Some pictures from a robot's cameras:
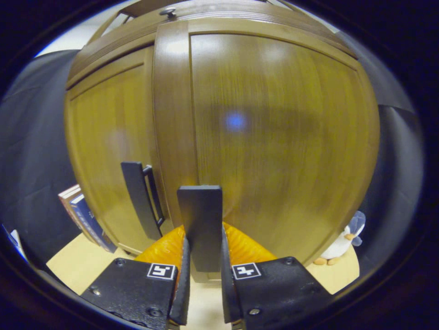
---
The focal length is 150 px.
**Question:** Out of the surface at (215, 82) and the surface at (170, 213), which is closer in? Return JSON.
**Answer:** {"estimate": "surface at (215, 82)"}

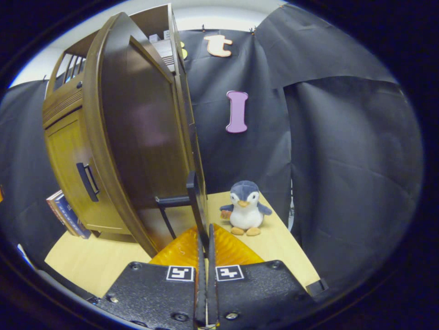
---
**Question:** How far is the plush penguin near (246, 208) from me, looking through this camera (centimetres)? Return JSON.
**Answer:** {"estimate_cm": 49.3}

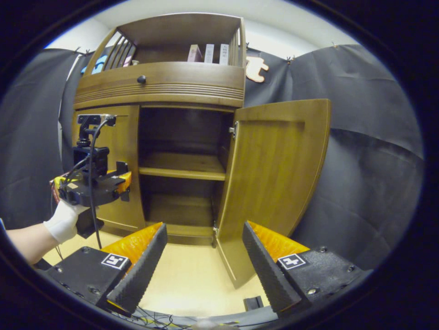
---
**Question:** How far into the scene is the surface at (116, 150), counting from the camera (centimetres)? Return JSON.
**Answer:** {"estimate_cm": 36.7}

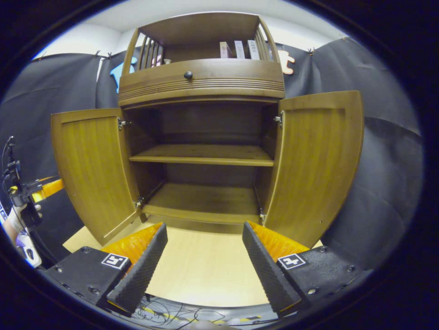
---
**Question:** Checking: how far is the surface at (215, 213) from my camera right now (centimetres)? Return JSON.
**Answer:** {"estimate_cm": 60.9}

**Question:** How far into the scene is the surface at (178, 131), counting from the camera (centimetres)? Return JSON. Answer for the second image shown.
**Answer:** {"estimate_cm": 33.6}

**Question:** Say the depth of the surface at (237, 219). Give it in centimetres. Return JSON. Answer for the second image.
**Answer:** {"estimate_cm": 52.2}

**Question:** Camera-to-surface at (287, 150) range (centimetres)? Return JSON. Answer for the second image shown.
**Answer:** {"estimate_cm": 98.5}

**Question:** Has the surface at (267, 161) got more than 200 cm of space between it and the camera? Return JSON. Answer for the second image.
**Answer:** {"estimate": false}

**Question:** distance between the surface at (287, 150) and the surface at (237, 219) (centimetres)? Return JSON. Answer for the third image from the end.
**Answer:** {"estimate_cm": 72.4}

